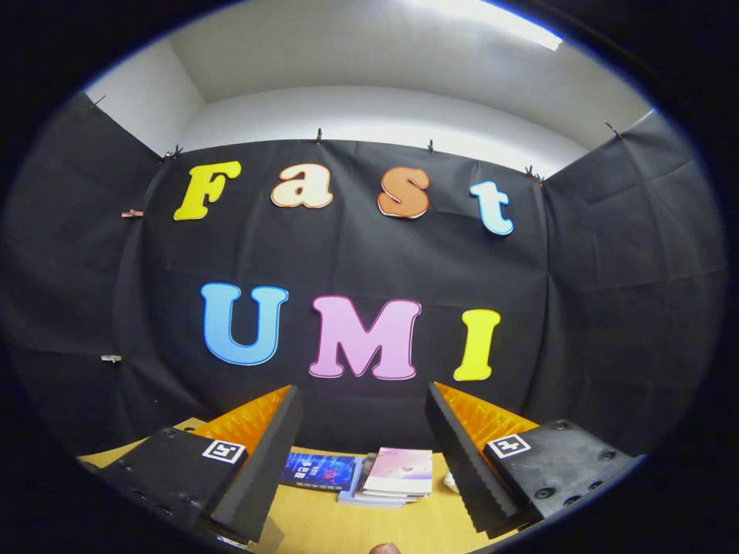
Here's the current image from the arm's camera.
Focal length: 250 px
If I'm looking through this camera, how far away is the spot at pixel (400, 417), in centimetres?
72.0 centimetres
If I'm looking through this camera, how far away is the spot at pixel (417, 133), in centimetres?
105.4 centimetres
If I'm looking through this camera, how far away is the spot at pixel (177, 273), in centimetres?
83.5 centimetres
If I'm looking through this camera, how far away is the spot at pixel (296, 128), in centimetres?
108.7 centimetres
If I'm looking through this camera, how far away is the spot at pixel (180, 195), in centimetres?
93.7 centimetres
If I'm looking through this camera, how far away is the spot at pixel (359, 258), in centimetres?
84.2 centimetres
